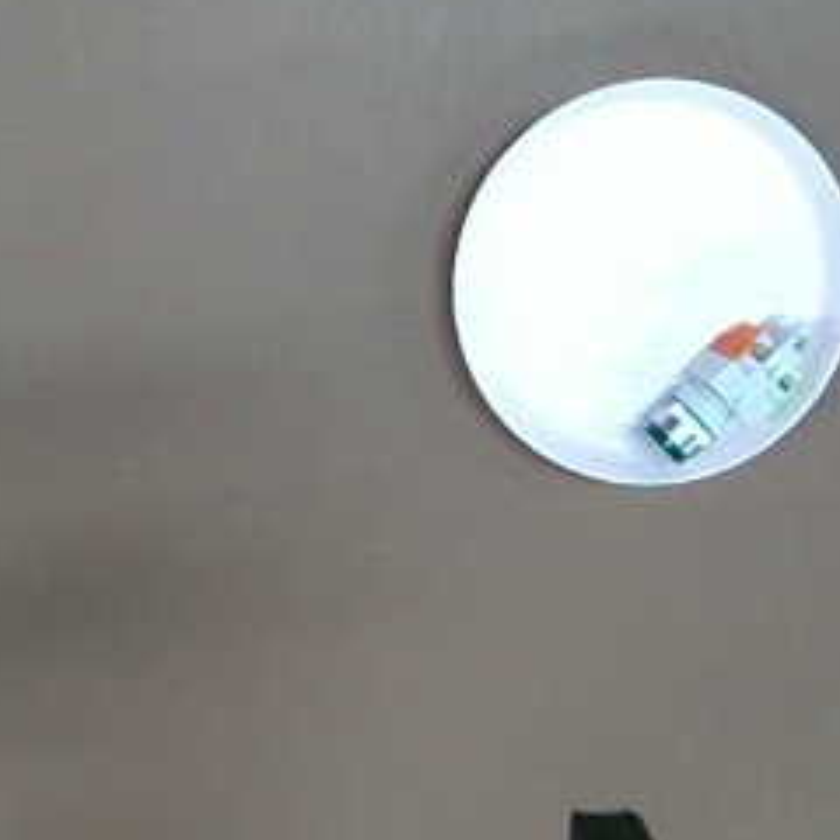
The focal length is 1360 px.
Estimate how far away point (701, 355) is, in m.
0.629
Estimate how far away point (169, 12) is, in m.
0.611
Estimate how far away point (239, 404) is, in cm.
63.6
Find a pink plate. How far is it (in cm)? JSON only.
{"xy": [603, 260], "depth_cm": 62.5}
